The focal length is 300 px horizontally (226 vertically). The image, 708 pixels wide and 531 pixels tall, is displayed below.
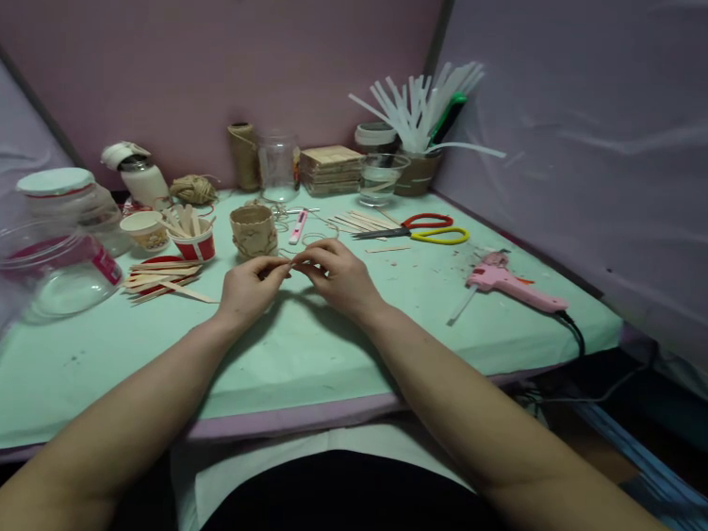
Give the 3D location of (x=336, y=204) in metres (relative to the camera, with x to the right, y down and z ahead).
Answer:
(-0.037, -0.176, 0.646)

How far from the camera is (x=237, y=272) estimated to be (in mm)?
338

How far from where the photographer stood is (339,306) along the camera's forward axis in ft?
1.169

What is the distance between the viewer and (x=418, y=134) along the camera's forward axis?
608 mm

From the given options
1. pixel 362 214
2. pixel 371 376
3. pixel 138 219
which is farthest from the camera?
pixel 362 214

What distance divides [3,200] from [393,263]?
595mm

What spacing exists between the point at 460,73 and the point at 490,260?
419 mm

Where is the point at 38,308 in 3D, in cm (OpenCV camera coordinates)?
(-45.5, 9.1, 34.2)

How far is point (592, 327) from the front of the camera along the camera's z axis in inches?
18.33

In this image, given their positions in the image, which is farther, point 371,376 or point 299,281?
point 299,281

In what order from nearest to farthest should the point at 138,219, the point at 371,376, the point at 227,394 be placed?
the point at 227,394 → the point at 371,376 → the point at 138,219

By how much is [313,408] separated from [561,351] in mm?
313

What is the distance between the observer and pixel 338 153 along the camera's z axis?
0.627m

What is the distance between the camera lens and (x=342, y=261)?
13.68 inches

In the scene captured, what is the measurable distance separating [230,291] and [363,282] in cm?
15.3

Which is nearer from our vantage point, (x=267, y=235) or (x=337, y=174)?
(x=267, y=235)

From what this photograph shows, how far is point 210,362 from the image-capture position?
0.960 ft

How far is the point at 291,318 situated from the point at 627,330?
0.426m

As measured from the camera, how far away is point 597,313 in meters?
0.474

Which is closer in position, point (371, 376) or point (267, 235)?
point (371, 376)

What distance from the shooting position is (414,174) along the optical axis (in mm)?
655

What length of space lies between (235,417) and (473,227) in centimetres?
53.8

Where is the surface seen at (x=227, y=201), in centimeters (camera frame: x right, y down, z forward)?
(-28.4, -19.4, 62.0)
